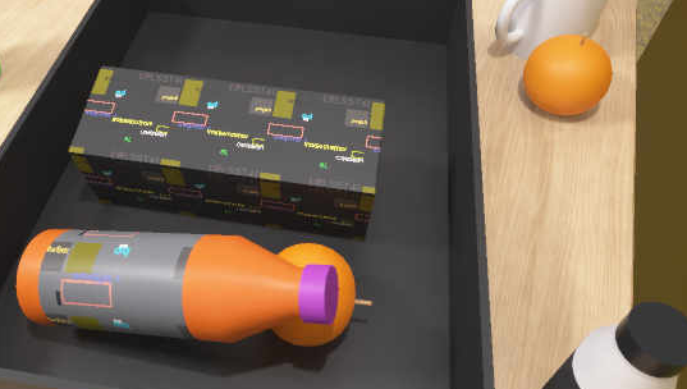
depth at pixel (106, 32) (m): 0.491
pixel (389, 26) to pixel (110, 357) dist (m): 0.379
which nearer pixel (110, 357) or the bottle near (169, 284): bottle near (169, 284)
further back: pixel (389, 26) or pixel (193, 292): pixel (389, 26)
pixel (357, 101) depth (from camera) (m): 0.401
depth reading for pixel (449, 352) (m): 0.389
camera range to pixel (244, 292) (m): 0.304
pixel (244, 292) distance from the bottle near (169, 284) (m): 0.040
